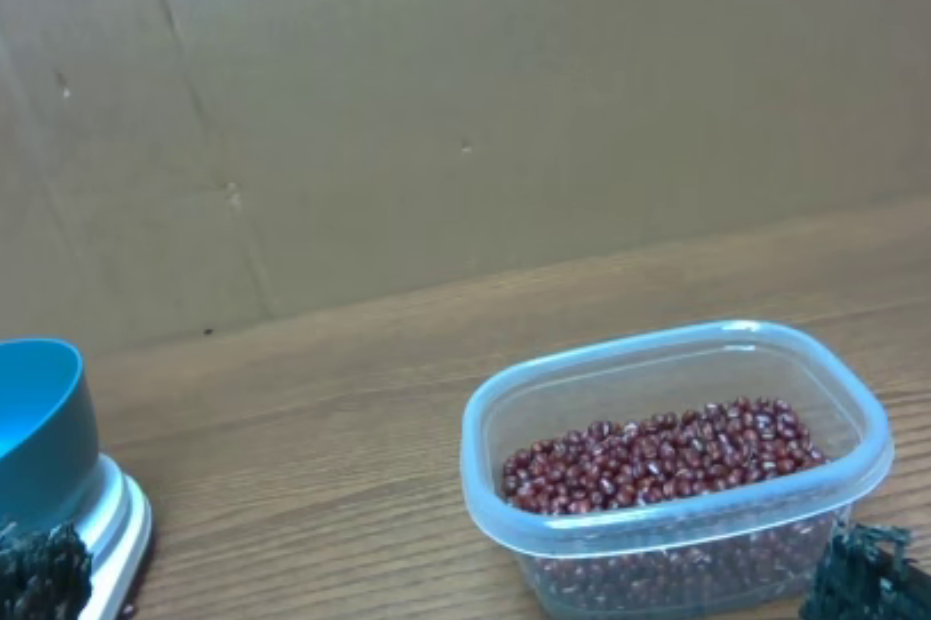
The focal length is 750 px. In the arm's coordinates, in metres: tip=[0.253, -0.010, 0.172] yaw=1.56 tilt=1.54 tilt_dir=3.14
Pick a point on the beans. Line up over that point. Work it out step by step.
Beans: at (669, 458)
Where the gripper would land: below the picture
Gap right in the picture ≈ 0.062 m
Gap up in the picture ≈ 0.183 m
Picture right, in the arm's axes = (cos(yaw), sin(yaw)) = (cos(1.56), sin(1.56)) = (0.011, 1.000)
Picture up, in the arm's axes = (-sin(yaw), cos(yaw)) = (-1.000, 0.011)
Move = gap right × picture right + gap up × picture up = 0.062 × (0.011, 1.000) + 0.183 × (-1.000, 0.011) = (-0.182, 0.064) m
Goal = tip + move = (0.253, -0.010) + (-0.182, 0.064) = (0.071, 0.054) m
Length of the move = √((-0.182)² + 0.064²) = 0.193 m
Already lined up (within 0.02 m)? 0.193 ≥ 0.02, so no
